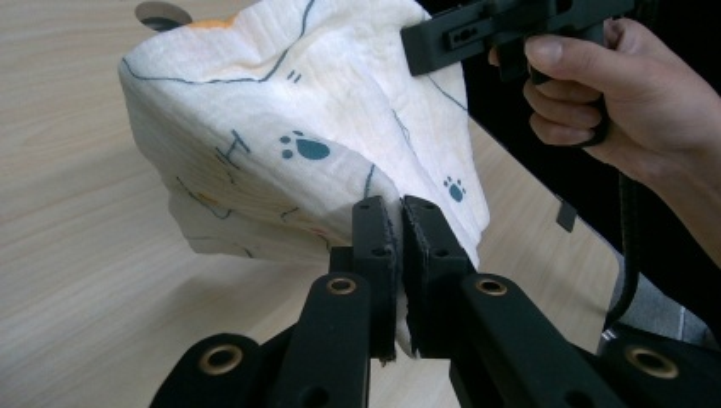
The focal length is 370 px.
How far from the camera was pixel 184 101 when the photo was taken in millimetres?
101

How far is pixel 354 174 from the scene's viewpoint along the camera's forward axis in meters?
0.101

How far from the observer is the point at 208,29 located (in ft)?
0.370

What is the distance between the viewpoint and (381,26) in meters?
0.172

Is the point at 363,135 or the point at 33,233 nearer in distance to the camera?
the point at 363,135

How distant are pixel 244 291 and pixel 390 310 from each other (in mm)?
194

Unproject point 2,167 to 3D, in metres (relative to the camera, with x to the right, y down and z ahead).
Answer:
(-0.225, -0.023, 0.231)

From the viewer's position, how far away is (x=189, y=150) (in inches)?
4.55

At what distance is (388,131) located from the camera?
0.154 meters

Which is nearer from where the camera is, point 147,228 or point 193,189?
point 193,189

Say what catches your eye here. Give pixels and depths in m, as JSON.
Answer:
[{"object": "cloth", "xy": [279, 126], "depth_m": 0.104}]

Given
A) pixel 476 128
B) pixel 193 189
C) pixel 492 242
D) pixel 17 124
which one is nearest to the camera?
pixel 193 189

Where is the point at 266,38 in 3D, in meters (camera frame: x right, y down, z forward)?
(-0.033, -0.058, 0.128)

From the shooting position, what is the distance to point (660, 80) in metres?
0.189

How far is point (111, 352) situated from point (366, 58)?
207mm

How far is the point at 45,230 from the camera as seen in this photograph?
221mm

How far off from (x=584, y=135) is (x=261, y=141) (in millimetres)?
217

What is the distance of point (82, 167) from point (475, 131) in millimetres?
403
